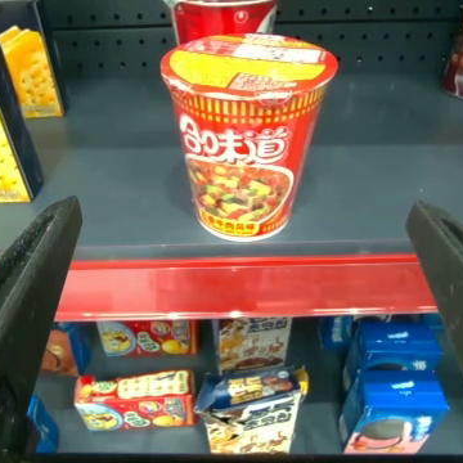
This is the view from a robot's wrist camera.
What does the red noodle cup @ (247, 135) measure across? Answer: Approximately 0.071 metres.
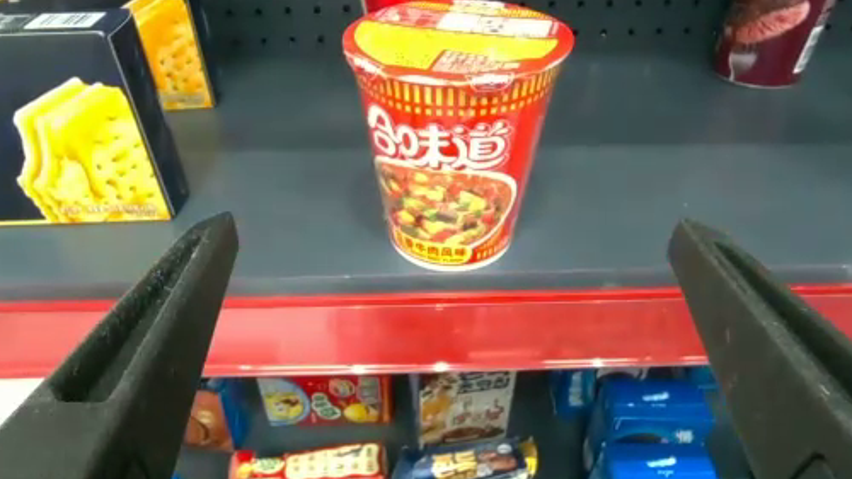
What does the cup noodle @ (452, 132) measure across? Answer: Approximately 0.071 metres.
